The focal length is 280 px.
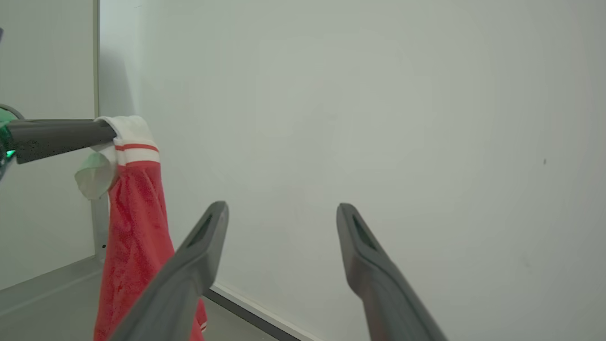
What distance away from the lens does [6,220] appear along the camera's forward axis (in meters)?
0.601

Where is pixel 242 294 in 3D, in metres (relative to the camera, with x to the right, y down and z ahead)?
(-0.182, 0.372, 0.793)

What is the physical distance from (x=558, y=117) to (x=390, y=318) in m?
0.529

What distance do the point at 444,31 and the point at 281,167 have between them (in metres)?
0.413

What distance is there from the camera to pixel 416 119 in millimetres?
526

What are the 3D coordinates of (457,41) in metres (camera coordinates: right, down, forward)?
(0.255, -0.213, 0.484)

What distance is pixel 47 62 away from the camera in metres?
0.610

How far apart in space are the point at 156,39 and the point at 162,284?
0.959 m

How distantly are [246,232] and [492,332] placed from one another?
588 millimetres

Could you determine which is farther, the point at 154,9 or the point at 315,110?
the point at 154,9

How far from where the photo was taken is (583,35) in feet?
1.336

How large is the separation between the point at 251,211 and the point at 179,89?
16.53 inches

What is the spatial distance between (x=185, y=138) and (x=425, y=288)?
2.431 ft

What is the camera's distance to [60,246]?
2.330ft

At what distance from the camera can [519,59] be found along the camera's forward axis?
17.61 inches

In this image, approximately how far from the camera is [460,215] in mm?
506

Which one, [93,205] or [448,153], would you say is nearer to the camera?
[448,153]

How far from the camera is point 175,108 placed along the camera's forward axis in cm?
83.0

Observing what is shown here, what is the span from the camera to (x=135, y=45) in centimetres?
86.2

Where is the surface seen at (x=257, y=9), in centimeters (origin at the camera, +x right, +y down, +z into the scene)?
(-10.7, -36.8, 65.6)

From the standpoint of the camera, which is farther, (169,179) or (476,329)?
(169,179)
